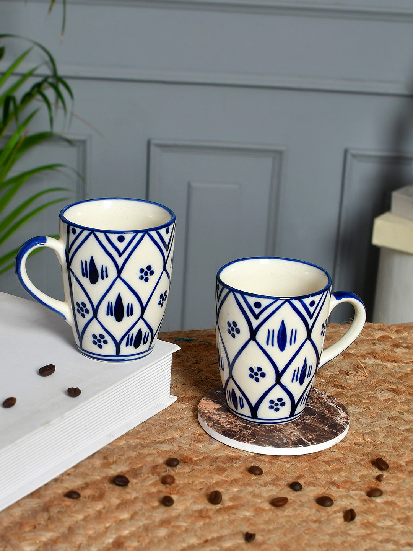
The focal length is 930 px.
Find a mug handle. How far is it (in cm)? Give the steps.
Position in the image: (33, 288)
Opposite edges: (32, 237), (69, 324)
Size in the image = √((69 − 32)² + (324 − 237)²) = 95 px
Actual size ≈ 6.6 cm
Distance = focal length × actual size ÷ size in the image = 930 × 6.6 ÷ 95 = 64.6 cm
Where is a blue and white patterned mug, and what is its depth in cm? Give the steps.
Position in the image: (275, 334)
Opposite edges: (260, 422), (288, 258)
Size in the image = √((288 − 260)² + (422 − 258)²) = 166 px
Actual size ≈ 11.0 cm
Distance = focal length × actual size ÷ size in the image = 930 × 11.0 ÷ 166 = 61.6 cm
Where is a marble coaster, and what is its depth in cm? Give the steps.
Position in the image: (277, 437)
Opposite edges: (200, 424), (347, 428)
Size in the image = √((347 − 200)² + (428 − 424)²) = 147 px
Actual size ≈ 10.2 cm
Distance = focal length × actual size ÷ size in the image = 930 × 10.2 ÷ 147 = 64.5 cm
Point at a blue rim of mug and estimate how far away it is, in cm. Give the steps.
Position in the image: (116, 231)
Opposite edges: (59, 215), (176, 217)
Size in the image = √((176 − 59)² + (217 − 215)²) = 117 px
Actual size ≈ 8.0 cm
Distance = focal length × actual size ÷ size in the image = 930 × 8.0 ÷ 117 = 63.6 cm
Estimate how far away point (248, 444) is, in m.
0.626
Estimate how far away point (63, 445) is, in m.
0.599
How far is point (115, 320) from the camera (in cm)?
63.3
